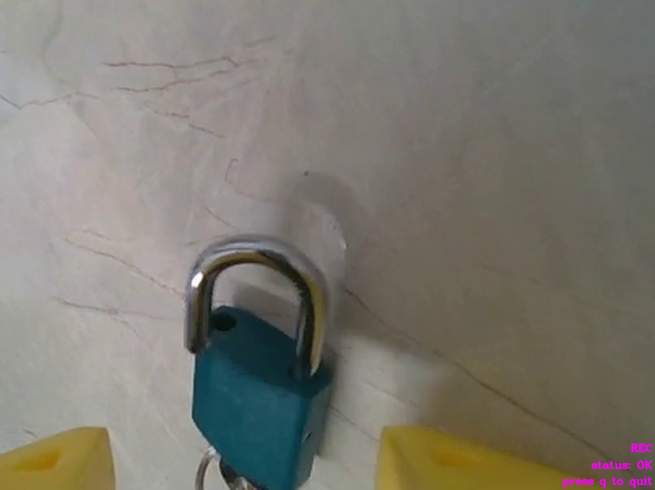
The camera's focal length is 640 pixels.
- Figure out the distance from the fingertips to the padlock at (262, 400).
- approx 1.0 cm
